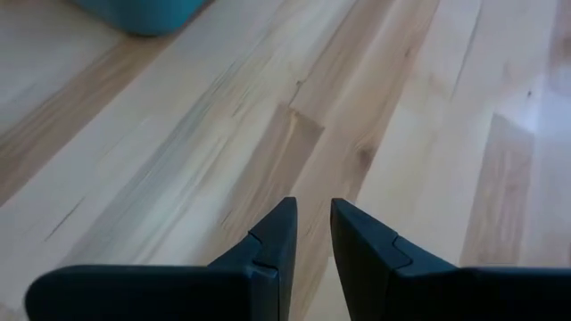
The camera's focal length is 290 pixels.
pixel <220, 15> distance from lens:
0.23 m
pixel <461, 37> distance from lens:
0.29 m
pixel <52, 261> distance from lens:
0.15 m
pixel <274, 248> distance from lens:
0.07 m
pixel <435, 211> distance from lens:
0.21 m
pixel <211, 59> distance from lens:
0.22 m
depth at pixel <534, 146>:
0.26 m
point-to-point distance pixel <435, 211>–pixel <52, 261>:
0.24 m
